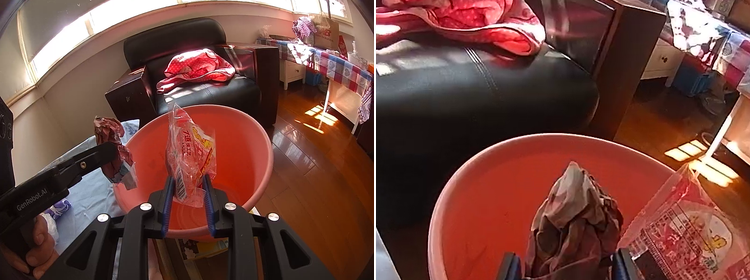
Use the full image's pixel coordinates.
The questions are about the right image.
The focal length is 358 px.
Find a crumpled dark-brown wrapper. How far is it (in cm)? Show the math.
Location: (573, 241)
Edge pixels: (524, 254), (611, 264)
Apparent size = sqrt((611 - 524)**2 + (264 - 254)**2) = 88 px
Actual size ~ 2.9 cm
Distance from the camera = focal length * actual size / apparent size = 358 * 2.9 / 88 = 11.8 cm
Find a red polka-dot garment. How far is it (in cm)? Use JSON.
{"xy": [454, 2], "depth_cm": 75.5}
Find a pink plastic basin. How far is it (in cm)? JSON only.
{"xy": [479, 179], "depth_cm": 24.1}
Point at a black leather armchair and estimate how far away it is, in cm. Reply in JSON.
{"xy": [468, 69], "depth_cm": 67.6}
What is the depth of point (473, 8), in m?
0.796
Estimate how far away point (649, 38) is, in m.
0.851
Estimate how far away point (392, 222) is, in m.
0.675
